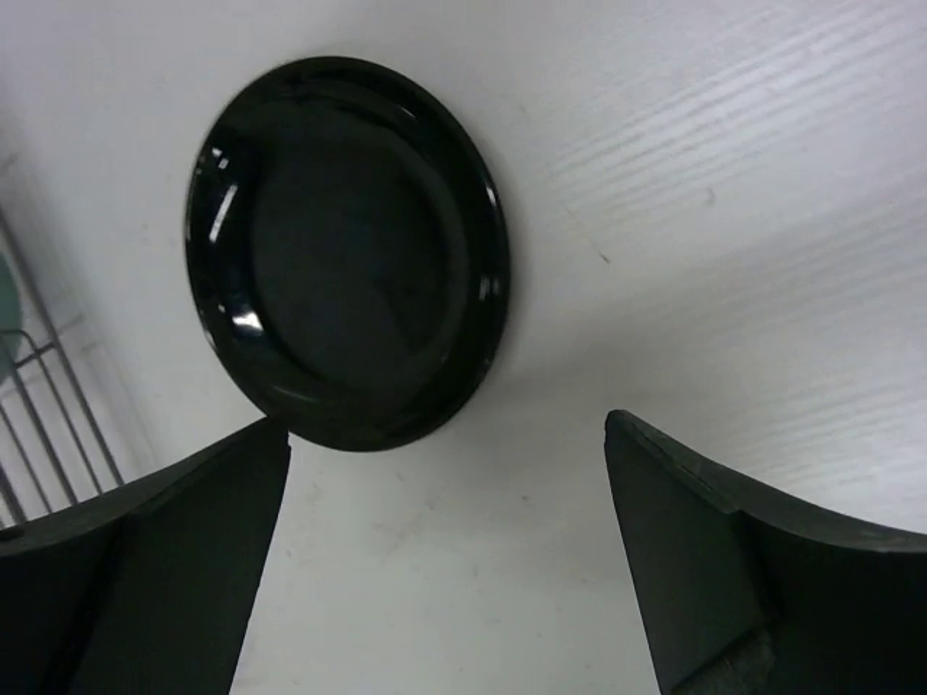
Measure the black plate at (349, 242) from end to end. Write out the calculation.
Actual span ~ 14.8 cm
Edges: (348, 58), (348, 449)
Span in the image = 449 - 58 = 391 px
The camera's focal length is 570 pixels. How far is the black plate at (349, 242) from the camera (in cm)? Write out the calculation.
Distance = focal length * actual span / span in the image = 570 * 14.8 / 391 = 21.6 cm
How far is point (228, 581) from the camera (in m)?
0.11
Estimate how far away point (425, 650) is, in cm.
26.8
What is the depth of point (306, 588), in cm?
29.2
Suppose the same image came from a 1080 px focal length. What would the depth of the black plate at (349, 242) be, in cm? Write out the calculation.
Distance = focal length * actual span / span in the image = 1080 * 14.8 / 391 = 40.9 cm
